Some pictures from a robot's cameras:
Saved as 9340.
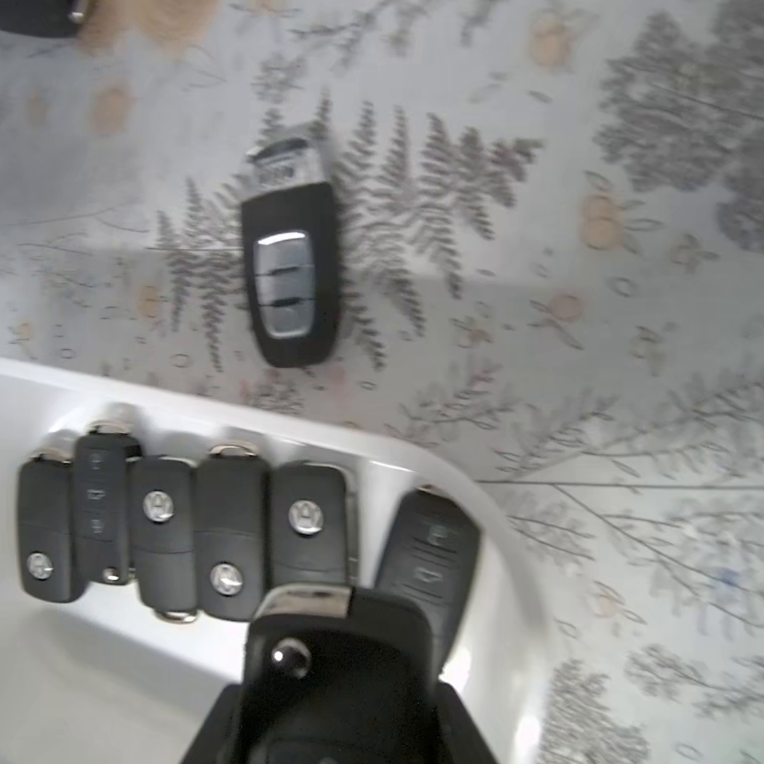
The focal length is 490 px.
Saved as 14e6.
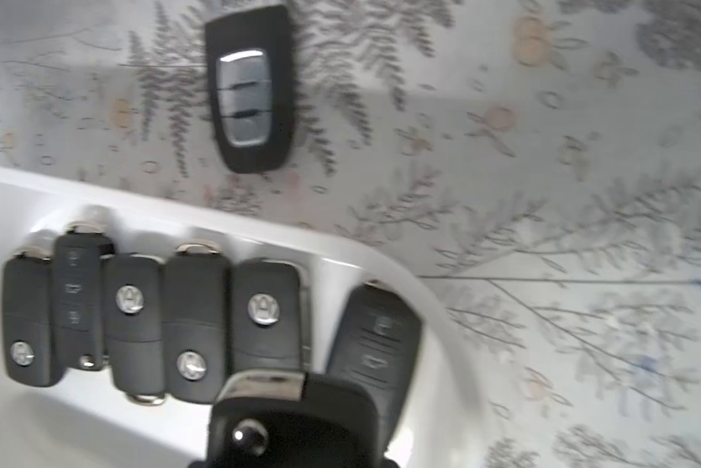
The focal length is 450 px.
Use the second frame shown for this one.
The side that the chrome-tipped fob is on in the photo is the left.
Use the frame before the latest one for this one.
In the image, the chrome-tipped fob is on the left.
